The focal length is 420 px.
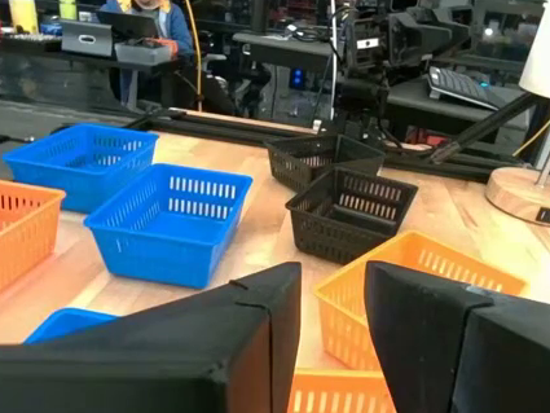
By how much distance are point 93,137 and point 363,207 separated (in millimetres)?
402

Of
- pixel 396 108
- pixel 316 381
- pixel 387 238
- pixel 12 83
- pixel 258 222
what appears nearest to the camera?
pixel 316 381

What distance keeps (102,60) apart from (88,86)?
3.747 feet

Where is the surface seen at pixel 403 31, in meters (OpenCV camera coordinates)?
(0.165, -0.225, 0.532)

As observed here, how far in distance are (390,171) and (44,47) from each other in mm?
1907

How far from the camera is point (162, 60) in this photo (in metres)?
2.066

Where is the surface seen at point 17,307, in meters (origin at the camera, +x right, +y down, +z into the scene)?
(-0.218, 0.086, 0.364)

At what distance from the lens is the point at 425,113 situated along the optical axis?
99.7 cm

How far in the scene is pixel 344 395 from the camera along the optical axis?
23.4cm

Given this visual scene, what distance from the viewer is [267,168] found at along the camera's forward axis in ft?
2.245

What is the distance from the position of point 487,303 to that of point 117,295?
15.18 inches

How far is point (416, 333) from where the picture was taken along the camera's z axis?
7.6 centimetres

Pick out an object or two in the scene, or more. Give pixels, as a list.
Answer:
- person (146, 1)

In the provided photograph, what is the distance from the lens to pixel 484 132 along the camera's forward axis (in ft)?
2.305

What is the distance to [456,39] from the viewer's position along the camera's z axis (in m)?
0.531

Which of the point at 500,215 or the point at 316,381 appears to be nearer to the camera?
the point at 316,381

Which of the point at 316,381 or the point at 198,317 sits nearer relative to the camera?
the point at 198,317

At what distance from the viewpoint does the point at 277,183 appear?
63.4 centimetres
